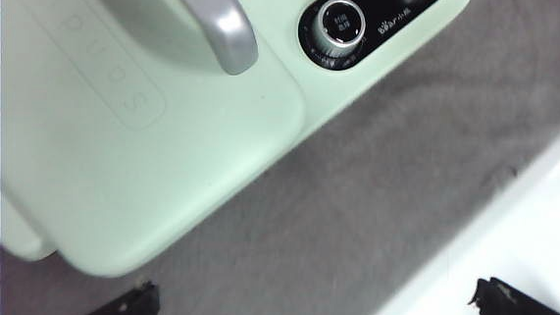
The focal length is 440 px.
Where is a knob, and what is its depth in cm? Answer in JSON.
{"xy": [338, 28], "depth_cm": 29.3}
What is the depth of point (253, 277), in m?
0.35
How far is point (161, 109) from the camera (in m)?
0.26
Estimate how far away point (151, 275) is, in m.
0.33
